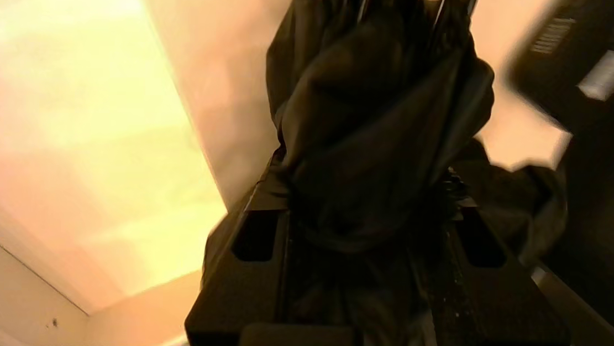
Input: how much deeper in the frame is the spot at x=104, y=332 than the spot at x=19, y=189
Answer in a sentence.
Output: It's 9.6 centimetres deeper.
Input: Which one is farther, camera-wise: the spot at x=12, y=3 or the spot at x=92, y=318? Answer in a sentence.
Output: It would be the spot at x=92, y=318.
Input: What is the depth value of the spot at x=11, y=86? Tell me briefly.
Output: Approximately 23.4 centimetres.
